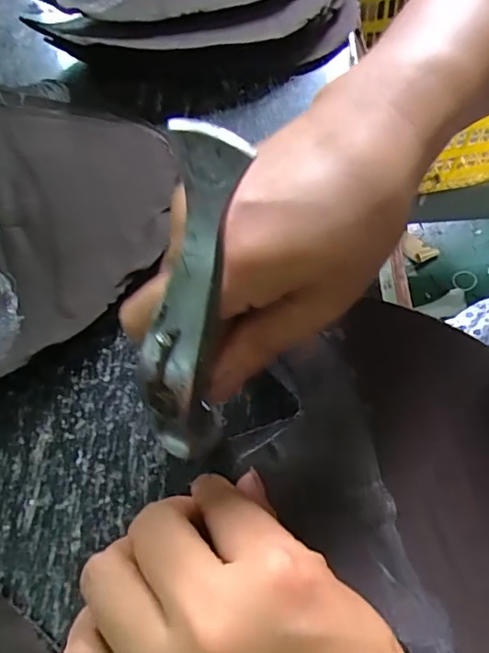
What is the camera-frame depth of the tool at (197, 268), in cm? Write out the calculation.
Edges: (215, 124), (174, 456)
Physical size across the view ≈ 9.8 cm
Size in pixels = √((215 − 174)² + (456 − 124)²) = 335 px
Focal length ≈ 520 px
Depth = focal length × physical size ÷ size in pixels = 520 × 9.8 ÷ 335 = 15.2 cm
